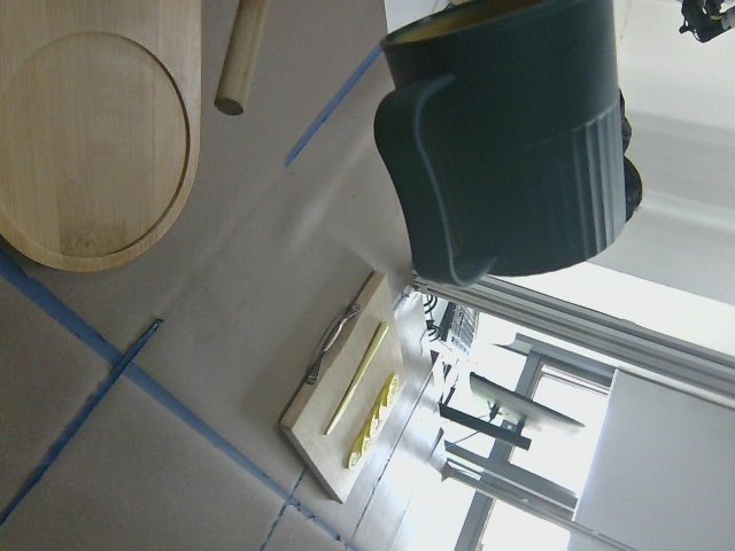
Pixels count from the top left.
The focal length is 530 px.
Given point x=331, y=464 and point x=161, y=200, the farther one from the lens is point x=331, y=464.
From the camera, point x=187, y=41 is more distant than point x=548, y=260 by 10.6 centimeters.
The photo places point x=389, y=478 at a depth of 113.5 centimeters.
From where the picture was taken, point x=35, y=277 is about 28.4 centimeters away.
